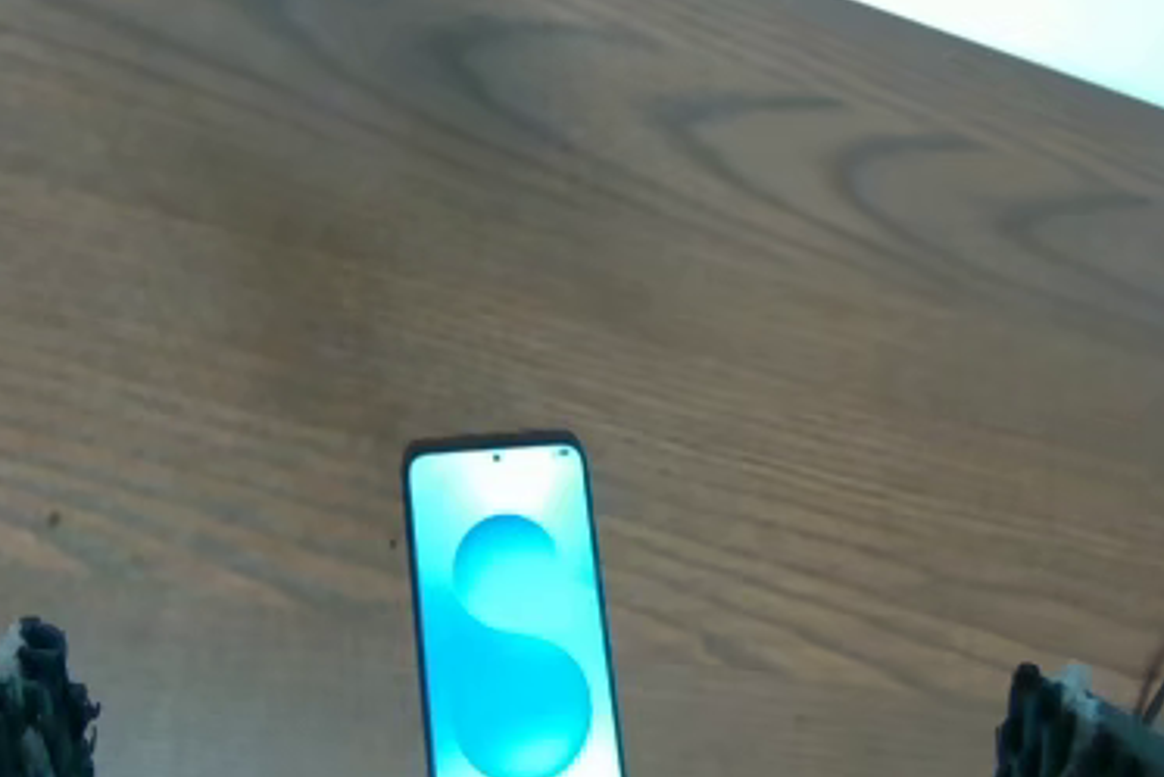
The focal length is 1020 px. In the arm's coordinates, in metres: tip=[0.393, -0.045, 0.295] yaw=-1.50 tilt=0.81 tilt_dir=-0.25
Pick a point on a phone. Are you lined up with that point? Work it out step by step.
Phone: at (525, 753)
Spot straight below the gripper: (284, 703)
Offset right in the picture ≈ 0.089 m
Offset up in the picture ≈ -0.017 m
Picture right, in the arm's axes = (cos(yaw), sin(yaw)) = (cos(-1.50), sin(-1.50)) = (0.071, -0.997)
Picture up, in the arm's axes = (-sin(yaw), cos(yaw)) = (0.997, 0.071)
Move = offset right · picture right + offset up · picture up = 0.089 · (0.071, -0.997) + (-0.017) · (0.997, 0.071) = (-0.011, -0.090) m
Target = tip + move = (0.393, -0.045) + (-0.011, -0.090) = (0.382, -0.135) m
Distance to move = √((-0.011)² + (-0.090)²) = 0.091 m
Lined up (within 0.02 m)? 0.091 ≥ 0.02, so no
